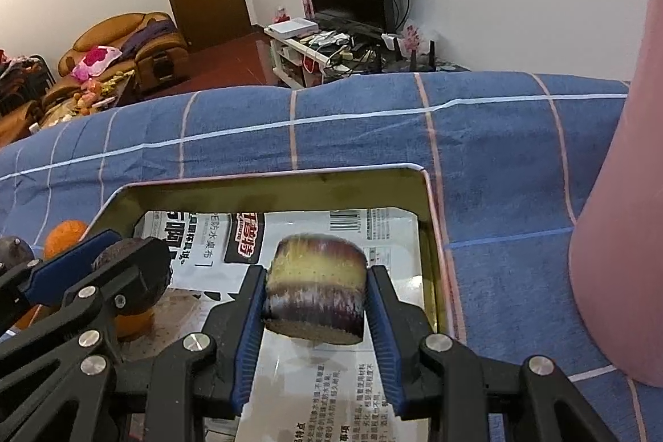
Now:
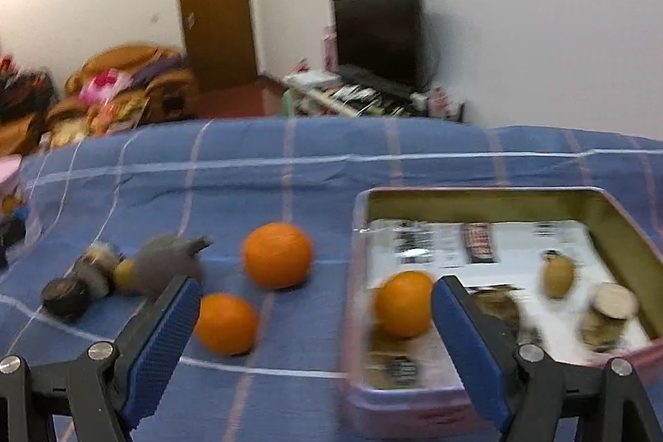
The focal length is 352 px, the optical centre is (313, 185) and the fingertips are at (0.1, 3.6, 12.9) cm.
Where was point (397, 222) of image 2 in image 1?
[169, 213]
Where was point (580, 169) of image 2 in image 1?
[424, 132]
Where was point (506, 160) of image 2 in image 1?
[304, 129]
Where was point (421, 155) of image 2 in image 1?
[205, 135]
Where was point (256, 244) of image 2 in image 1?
[53, 240]
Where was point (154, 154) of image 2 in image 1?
[32, 158]
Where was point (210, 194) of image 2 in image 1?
[62, 190]
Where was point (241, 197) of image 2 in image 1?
[78, 191]
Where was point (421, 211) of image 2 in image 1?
[201, 201]
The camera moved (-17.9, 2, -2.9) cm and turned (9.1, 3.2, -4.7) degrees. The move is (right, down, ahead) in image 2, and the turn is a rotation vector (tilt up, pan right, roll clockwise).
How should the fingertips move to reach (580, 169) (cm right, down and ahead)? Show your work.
Match in image 1: (424, 132)
Lens distortion: too large to triangulate
Depth by eye ≈ 24.6 cm
Right of the camera ≈ 23.8 cm
Down from the camera ≈ -1.4 cm
From the fingertips = (right, down, depth) - fingertips = (23.8, -1.4, 24.6) - (0.1, 3.6, 12.9) = (23.7, -5.0, 11.7) cm
Between the fingers? no
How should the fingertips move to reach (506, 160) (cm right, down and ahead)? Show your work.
Match in image 1: (304, 129)
Lens distortion: too large to triangulate
Depth by eye ≈ 26.2 cm
Right of the camera ≈ 16.2 cm
Down from the camera ≈ -2.1 cm
From the fingertips = (right, down, depth) - fingertips = (16.2, -2.1, 26.2) - (0.1, 3.6, 12.9) = (16.1, -5.7, 13.3) cm
Between the fingers? no
